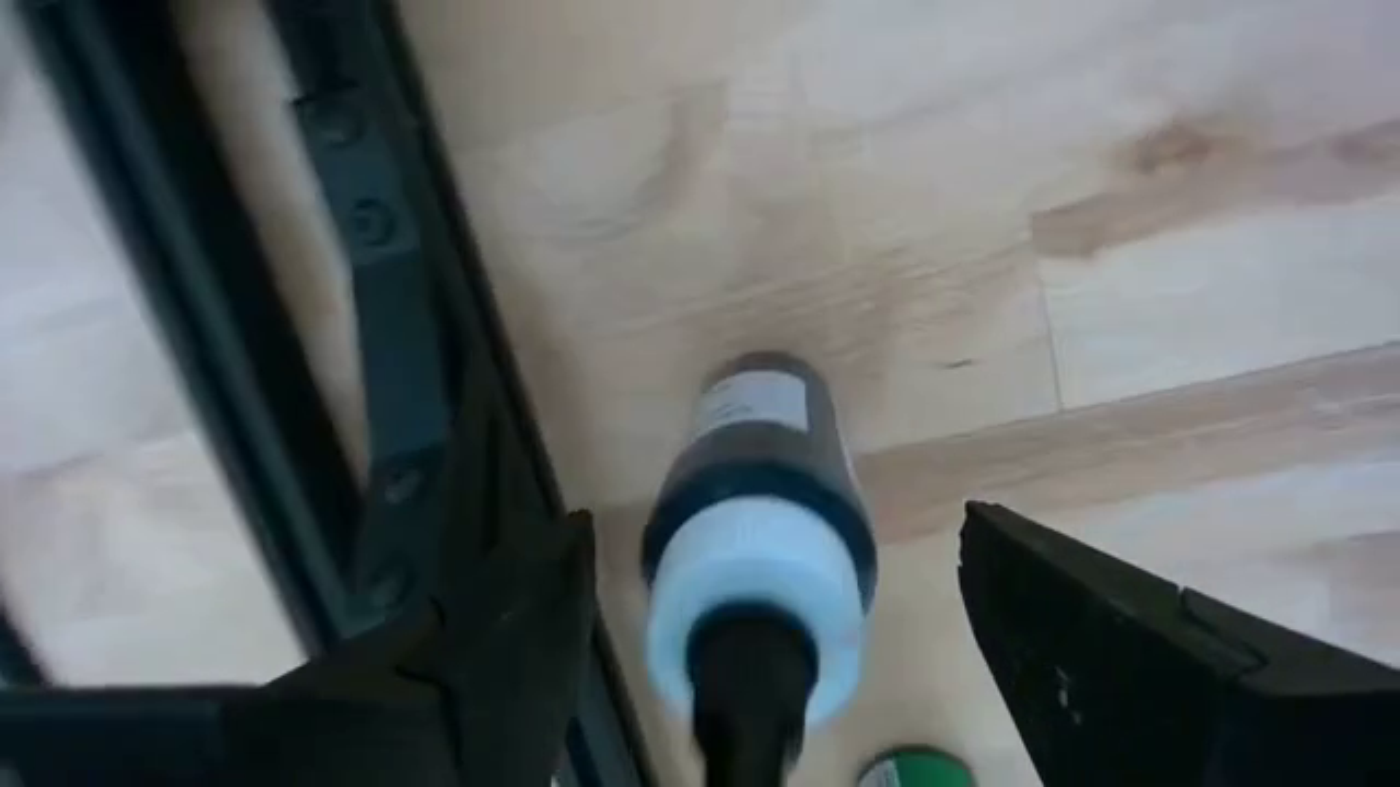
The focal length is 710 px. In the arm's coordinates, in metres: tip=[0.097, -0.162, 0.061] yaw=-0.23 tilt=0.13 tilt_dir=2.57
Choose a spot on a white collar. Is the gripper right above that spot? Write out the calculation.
White collar: pixel (760, 525)
Where the gripper would land: (771, 524)
Offset right in the picture ~ -0.001 m
Offset up in the picture ~ 0.009 m
Picture right, in the arm's axes = (cos(yaw), sin(yaw)) = (cos(-0.23), sin(-0.23)) = (0.974, -0.228)
Picture up, in the arm's axes = (-sin(yaw), cos(yaw)) = (0.228, 0.974)
Move = offset right * picture right + offset up * picture up = -0.001 * (0.974, -0.228) + 0.009 * (0.228, 0.974) = (0.001, 0.009) m
Target = tip + move = (0.097, -0.162) + (0.001, 0.009) = (0.098, -0.153) m
Distance to move = sqrt(0.001**2 + 0.009**2) = 0.009 m
Lined up (within 0.02 m)? 0.009 < 0.02, so yes
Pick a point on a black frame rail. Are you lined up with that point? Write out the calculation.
Black frame rail: pixel (418, 416)
Where the gripper would land: (771, 524)
Offset right in the picture ~ -0.078 m
Offset up in the picture ~ 0.002 m
Picture right, in the arm's axes = (cos(yaw), sin(yaw)) = (cos(-0.23), sin(-0.23)) = (0.974, -0.228)
Picture up, in the arm's axes = (-sin(yaw), cos(yaw)) = (0.228, 0.974)
Move = offset right * picture right + offset up * picture up = -0.078 * (0.974, -0.228) + 0.002 * (0.228, 0.974) = (-0.076, 0.020) m
Target = tip + move = (0.097, -0.162) + (-0.076, 0.020) = (0.021, -0.142) m
Distance to move = sqrt((-0.076)**2 + 0.020**2) = 0.079 m
Lined up (within 0.02 m)? 0.079 >= 0.02, so no
